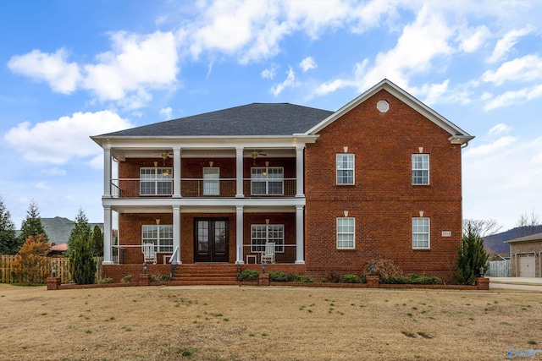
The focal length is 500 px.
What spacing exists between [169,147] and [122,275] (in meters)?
5.91

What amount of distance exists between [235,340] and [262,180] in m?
13.3

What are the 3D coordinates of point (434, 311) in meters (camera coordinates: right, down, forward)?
(4.47, 3.58, 13.59)

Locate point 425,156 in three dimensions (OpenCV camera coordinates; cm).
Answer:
(686, -105, 2212)

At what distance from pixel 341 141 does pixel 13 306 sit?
1407cm

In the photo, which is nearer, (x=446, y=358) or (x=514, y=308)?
(x=446, y=358)

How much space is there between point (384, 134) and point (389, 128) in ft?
1.24

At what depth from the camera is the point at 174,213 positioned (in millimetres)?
22000

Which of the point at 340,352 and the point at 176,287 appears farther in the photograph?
the point at 176,287

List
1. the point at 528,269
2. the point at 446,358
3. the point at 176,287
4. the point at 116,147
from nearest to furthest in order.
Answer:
the point at 446,358 → the point at 176,287 → the point at 116,147 → the point at 528,269

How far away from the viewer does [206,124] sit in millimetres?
23828

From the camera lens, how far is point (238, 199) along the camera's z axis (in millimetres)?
22109

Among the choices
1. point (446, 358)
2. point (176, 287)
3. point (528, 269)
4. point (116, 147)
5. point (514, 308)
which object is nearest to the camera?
point (446, 358)

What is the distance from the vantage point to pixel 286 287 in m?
19.0

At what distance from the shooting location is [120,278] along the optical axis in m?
21.0

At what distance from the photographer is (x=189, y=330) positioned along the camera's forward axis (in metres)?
11.0

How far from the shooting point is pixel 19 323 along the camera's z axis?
11977 millimetres

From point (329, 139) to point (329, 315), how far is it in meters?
10.8

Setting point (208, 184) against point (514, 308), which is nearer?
point (514, 308)

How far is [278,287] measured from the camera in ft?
60.5

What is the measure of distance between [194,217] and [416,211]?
10.5 meters

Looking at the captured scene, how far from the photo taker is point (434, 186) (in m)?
21.9

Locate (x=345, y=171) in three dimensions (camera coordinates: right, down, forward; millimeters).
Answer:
(3307, -411, 21984)
